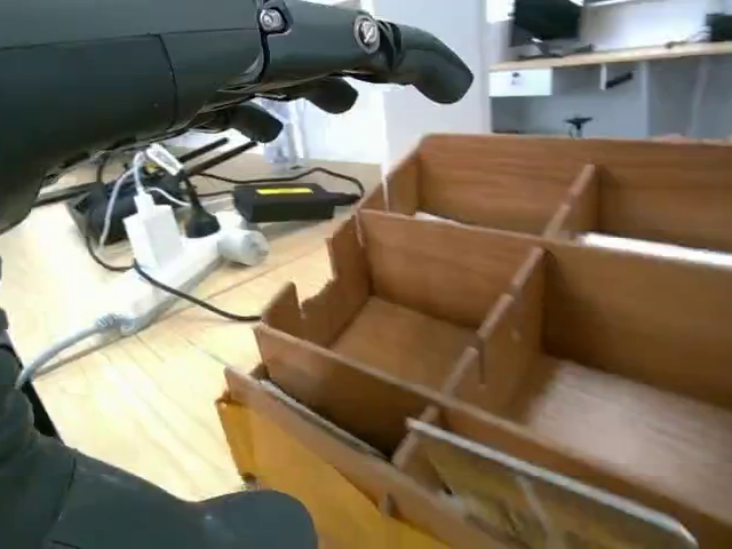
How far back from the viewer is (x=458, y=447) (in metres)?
0.103

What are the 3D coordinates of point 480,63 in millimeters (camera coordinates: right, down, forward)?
(140, -258, 608)

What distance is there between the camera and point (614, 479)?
128mm

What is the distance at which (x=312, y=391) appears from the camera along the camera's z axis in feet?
0.700

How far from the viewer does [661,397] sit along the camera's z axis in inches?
7.21

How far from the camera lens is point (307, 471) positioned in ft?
0.637

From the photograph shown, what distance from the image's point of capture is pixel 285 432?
195mm

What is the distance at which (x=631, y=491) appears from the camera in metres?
0.126

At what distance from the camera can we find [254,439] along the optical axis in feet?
0.729

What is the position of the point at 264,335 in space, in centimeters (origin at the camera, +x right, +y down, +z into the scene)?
(-4.6, 2.8, 22.0)

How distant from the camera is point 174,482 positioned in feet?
0.825
